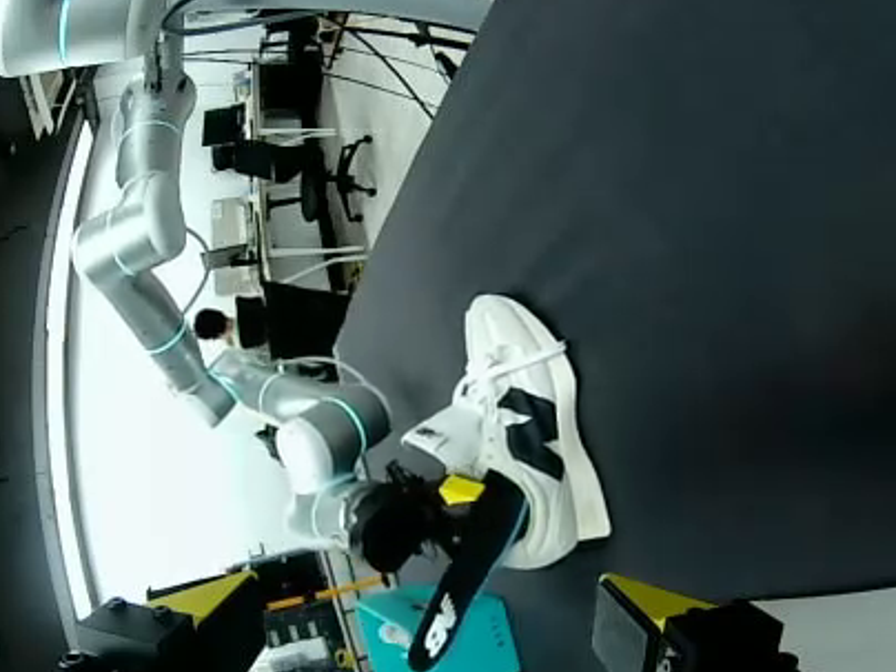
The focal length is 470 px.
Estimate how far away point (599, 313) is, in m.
0.40
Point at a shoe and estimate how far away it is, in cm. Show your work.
Position in the image: (506, 422)
Edges: (466, 369), (599, 535)
Span in pixels = √((599 − 466)² + (535 − 369)²) = 213 px
True span ≈ 21.1 cm
Depth = focal length × true span / span in pixels = 470 × 21.1 / 213 = 46.6 cm
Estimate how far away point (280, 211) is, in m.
4.01
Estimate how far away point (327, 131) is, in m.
3.65
